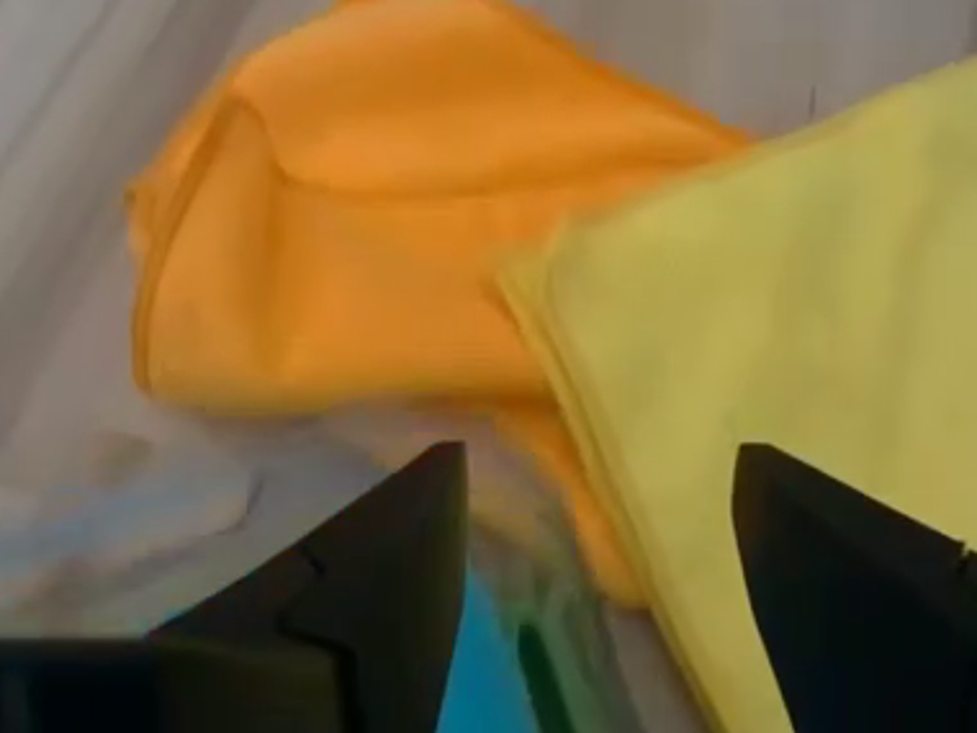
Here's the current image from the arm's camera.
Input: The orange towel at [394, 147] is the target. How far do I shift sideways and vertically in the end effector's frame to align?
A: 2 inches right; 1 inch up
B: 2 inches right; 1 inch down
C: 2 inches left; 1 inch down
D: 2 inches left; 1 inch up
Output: D
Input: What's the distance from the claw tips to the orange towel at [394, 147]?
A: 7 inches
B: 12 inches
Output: A
